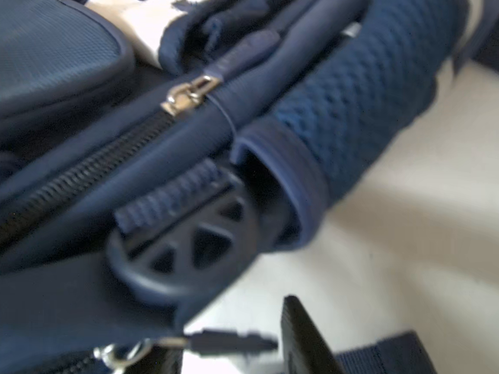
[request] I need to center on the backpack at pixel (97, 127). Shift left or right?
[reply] left
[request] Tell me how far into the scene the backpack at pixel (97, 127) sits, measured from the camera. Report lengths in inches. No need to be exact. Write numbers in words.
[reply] three inches
